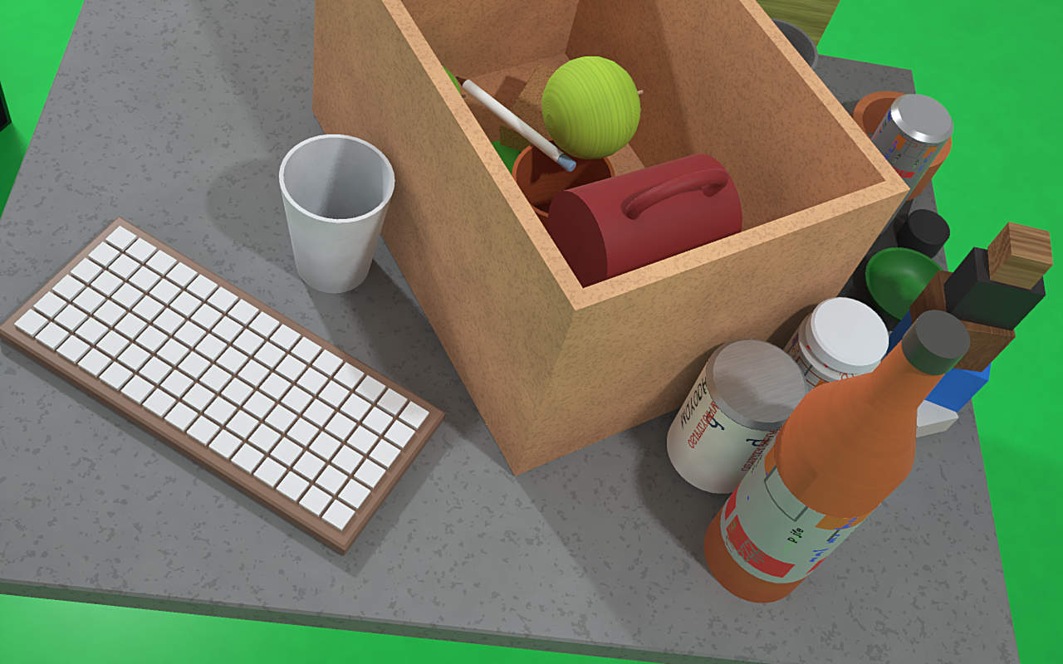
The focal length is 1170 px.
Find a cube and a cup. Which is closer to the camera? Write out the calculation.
Cube: pixel (1020, 256), depth ~ 78.7 cm
Cup: pixel (335, 192), depth ~ 90.9 cm
Compare the depths: 78.7 < 90.9
Closer: cube
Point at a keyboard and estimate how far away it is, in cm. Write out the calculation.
Location: (226, 381)
Edge pixels: (58, 271), (395, 484)
Size in pixels = sqrt((395 - 58)**2 + (484 - 271)**2) = 399 px
True size ~ 30.2 cm
Depth = focal length * true size / size in pixels = 1170 * 30.2 / 399 = 88.6 cm
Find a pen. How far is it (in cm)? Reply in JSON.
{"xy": [517, 124], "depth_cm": 86.7}
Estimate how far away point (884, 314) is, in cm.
100.3
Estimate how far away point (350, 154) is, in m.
0.878
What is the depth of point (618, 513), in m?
0.857
